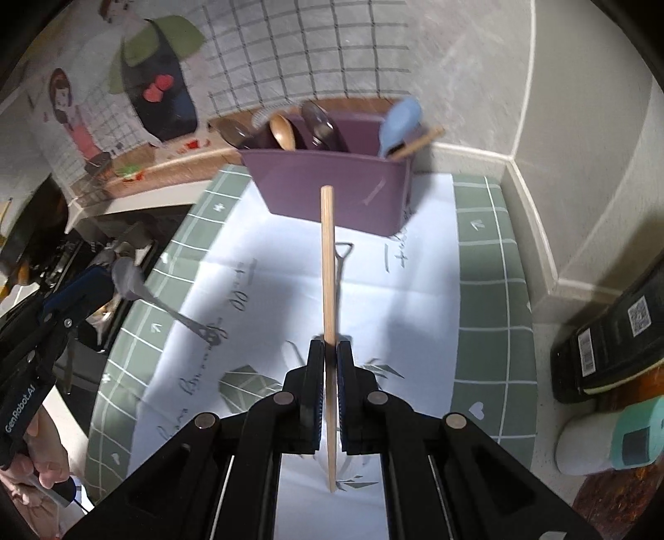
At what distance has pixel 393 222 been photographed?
0.847 ft

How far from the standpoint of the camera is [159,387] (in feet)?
0.712

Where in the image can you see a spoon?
(133, 278)

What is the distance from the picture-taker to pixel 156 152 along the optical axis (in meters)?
0.386

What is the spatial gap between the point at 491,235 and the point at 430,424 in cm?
24.0

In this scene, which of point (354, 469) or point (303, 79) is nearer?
point (354, 469)

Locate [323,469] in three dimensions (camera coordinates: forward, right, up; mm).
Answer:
(164, -6, -149)

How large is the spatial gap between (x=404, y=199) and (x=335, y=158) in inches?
3.12

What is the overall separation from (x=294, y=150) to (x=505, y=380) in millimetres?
279

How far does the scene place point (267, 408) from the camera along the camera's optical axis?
2.90 inches

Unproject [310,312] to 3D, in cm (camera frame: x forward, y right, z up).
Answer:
(24.3, -2.0, -2.9)

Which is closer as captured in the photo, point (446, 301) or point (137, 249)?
point (446, 301)

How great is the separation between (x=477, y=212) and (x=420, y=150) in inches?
4.42

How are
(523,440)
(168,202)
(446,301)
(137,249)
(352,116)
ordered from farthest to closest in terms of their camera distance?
(168,202)
(137,249)
(352,116)
(446,301)
(523,440)

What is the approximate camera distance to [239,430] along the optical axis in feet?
0.221

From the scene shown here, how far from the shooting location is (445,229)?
0.265 m

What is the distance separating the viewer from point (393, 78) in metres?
0.222

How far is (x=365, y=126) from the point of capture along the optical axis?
0.797ft
